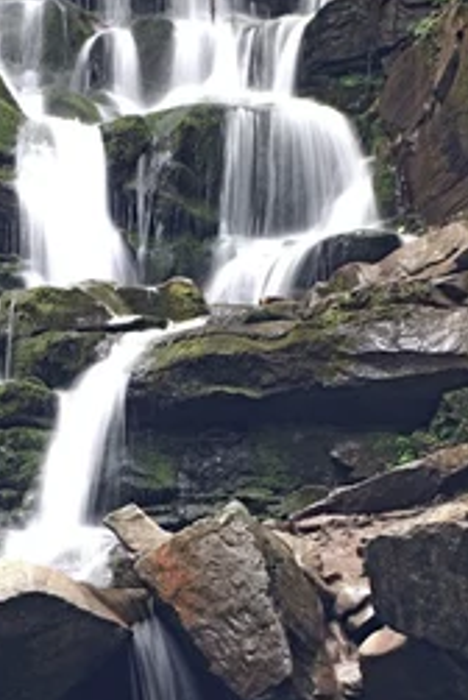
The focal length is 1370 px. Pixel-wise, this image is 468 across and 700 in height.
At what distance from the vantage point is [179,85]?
25159mm

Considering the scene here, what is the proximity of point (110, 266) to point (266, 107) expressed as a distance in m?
3.78

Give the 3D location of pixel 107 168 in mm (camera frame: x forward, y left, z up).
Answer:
(22130, 2007, 2821)

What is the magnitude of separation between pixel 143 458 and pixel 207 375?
1229 millimetres

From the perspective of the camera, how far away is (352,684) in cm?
1136

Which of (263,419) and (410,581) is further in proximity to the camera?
(263,419)

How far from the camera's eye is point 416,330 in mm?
14940

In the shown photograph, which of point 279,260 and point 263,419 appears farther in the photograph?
point 279,260

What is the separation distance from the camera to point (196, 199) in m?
21.4

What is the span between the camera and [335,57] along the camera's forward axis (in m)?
24.9

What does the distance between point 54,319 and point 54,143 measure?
238 inches

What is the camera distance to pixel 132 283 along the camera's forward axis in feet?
68.4

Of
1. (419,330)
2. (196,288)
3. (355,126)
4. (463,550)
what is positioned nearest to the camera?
(463,550)

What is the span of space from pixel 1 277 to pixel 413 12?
915 centimetres

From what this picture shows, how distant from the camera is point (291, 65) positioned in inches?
986

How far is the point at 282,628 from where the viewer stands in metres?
11.2

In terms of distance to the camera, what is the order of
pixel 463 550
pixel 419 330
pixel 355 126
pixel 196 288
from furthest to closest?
pixel 355 126 → pixel 196 288 → pixel 419 330 → pixel 463 550

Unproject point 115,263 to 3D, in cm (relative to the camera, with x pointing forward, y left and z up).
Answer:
(2113, 180, 129)

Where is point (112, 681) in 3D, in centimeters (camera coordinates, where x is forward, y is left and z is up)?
(1167, 105, -287)

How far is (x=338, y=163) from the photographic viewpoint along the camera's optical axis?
72.9 ft

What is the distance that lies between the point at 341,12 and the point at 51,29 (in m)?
5.19

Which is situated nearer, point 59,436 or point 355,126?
point 59,436

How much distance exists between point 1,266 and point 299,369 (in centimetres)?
713
